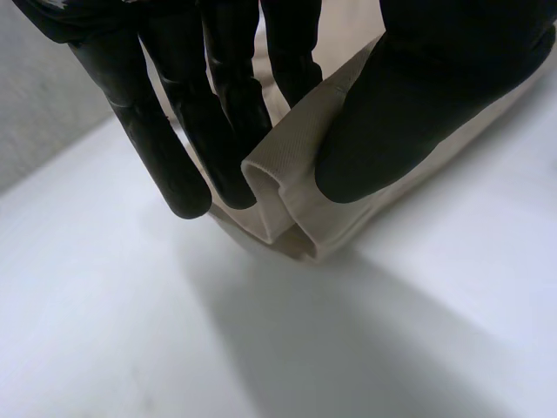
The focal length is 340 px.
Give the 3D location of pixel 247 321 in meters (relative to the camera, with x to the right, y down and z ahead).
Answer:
(-0.017, 0.058, 0.179)

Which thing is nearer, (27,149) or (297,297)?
(297,297)

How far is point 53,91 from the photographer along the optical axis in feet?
1.90

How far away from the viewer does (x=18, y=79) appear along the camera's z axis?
1.796 ft

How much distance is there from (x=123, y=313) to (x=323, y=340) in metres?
0.14

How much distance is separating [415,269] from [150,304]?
0.16 m

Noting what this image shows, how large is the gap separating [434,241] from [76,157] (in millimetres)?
565

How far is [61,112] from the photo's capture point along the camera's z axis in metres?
0.59

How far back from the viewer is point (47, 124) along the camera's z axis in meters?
0.59

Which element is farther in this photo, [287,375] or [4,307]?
[4,307]

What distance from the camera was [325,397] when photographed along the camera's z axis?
14.1 cm

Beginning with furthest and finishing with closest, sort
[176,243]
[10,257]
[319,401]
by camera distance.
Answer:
[10,257] → [176,243] → [319,401]

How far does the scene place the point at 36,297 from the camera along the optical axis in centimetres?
28.6

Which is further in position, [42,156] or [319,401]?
[42,156]

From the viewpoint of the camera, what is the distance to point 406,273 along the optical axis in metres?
0.17

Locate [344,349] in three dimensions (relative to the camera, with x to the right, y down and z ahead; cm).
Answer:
(2.9, 6.2, 15.2)

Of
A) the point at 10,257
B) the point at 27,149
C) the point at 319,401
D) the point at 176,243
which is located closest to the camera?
the point at 319,401

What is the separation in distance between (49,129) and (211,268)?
1.808 ft

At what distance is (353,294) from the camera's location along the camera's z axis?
168 mm

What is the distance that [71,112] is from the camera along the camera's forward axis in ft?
1.98

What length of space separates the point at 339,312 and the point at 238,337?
0.05 metres

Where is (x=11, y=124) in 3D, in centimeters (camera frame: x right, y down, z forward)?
(-44.5, -14.6, 56.3)

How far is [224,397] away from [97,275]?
0.547 ft
